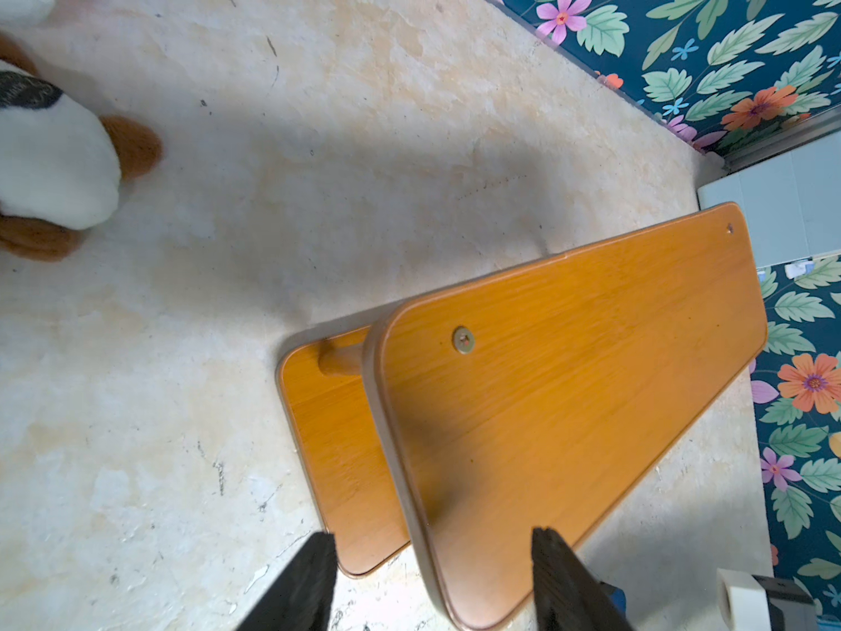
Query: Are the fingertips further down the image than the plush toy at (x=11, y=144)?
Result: Yes.
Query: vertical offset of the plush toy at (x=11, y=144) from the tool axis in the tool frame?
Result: Shift 8.6 cm up.
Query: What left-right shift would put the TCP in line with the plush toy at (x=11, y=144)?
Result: Just about 16.6 cm to the left.
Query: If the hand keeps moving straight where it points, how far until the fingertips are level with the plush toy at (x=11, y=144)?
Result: Around 9.8 cm forward.
